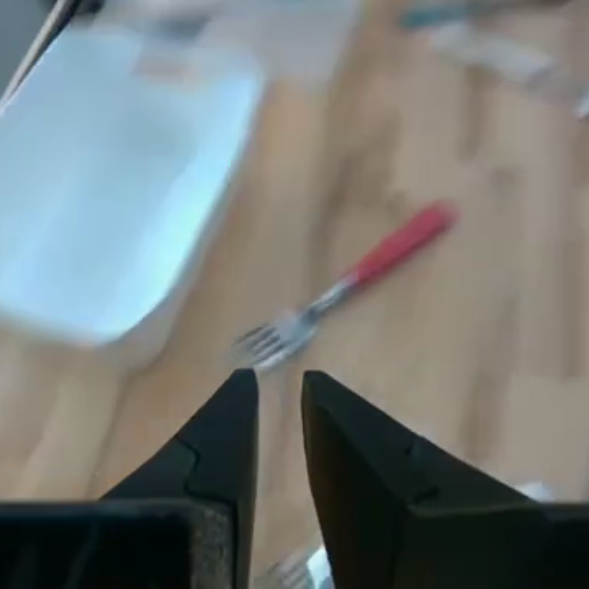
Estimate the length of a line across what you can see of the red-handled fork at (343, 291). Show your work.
True span: about 18.0 cm
Edges: (240, 364), (455, 213)
Span in pixels = sqrt((455 - 240)^2 + (364 - 213)^2) = 263 px
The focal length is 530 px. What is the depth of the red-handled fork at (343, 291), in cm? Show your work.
Depth = focal length * true span / span in pixels = 530 * 18.0 / 263 = 36.3 cm
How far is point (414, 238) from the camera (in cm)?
35.4
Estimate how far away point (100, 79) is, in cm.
34.0
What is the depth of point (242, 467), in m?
0.066
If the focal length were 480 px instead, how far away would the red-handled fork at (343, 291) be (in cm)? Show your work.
Depth = focal length * true span / span in pixels = 480 * 18.0 / 263 = 32.9 cm
